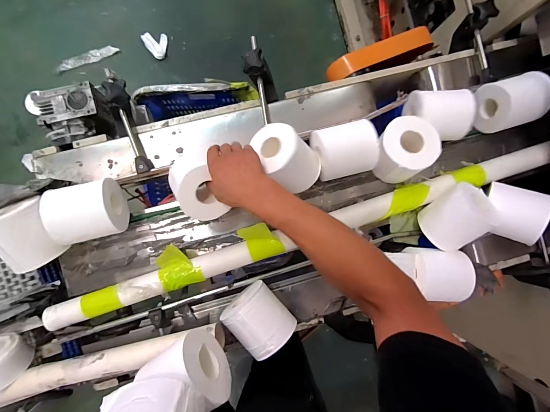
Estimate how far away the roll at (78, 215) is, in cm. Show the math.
Endpoints: (41, 221), (127, 204)
Actual size: about 16.7 cm
Size in the image = sqrt((127 - 41)^2 + (221 - 204)^2) = 88 px
Focal length: about 290 px
Distance = focal length * actual size / size in the image = 290 * 16.7 / 88 = 55.0 cm
